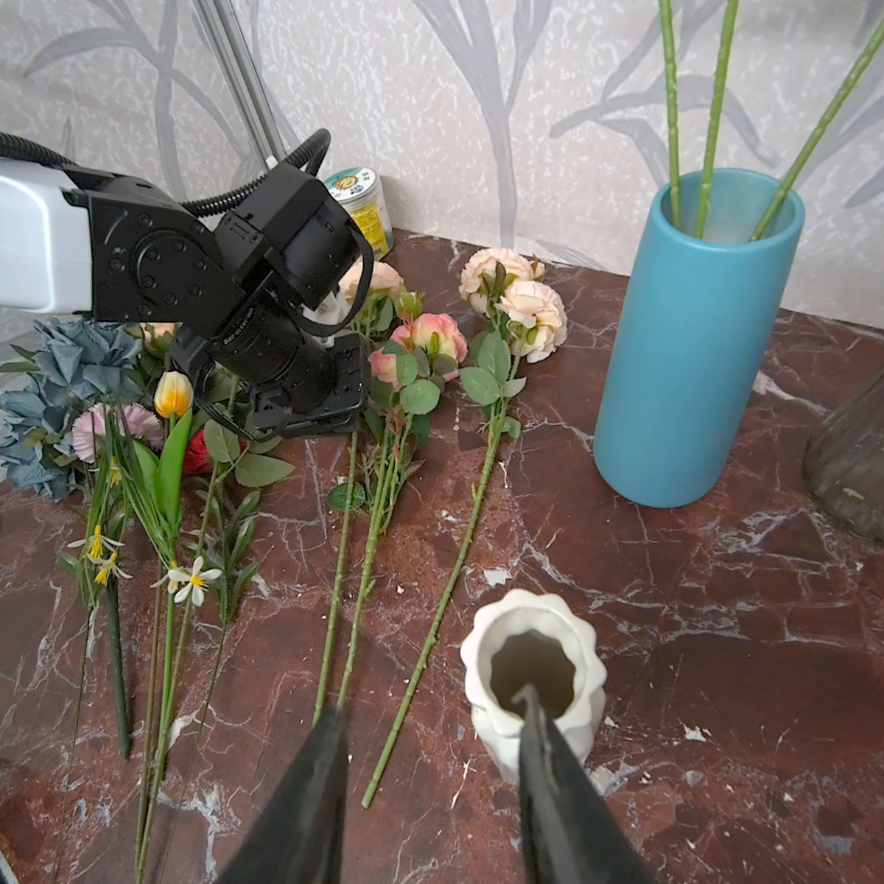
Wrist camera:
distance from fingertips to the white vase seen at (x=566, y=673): 12.3 centimetres
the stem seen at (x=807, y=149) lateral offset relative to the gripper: right by 18.1 centimetres
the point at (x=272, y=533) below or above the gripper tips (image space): above
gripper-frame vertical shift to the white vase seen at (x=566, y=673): down by 7.8 centimetres
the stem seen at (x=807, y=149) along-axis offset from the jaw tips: 21.4 centimetres
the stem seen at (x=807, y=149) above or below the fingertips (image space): above
